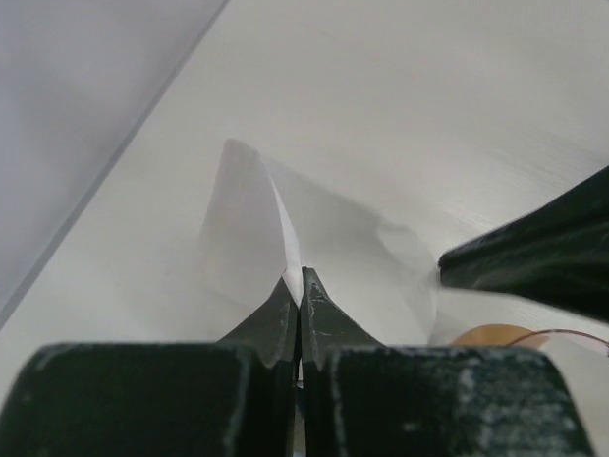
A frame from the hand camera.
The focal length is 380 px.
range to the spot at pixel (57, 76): 46.3 cm
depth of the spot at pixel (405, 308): 48.7 cm
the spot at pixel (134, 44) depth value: 53.2 cm
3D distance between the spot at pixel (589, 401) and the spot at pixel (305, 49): 54.3 cm
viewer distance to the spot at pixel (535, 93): 51.9 cm
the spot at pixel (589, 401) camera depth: 23.9 cm
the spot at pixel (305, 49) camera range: 58.3 cm
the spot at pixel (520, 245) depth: 12.7 cm
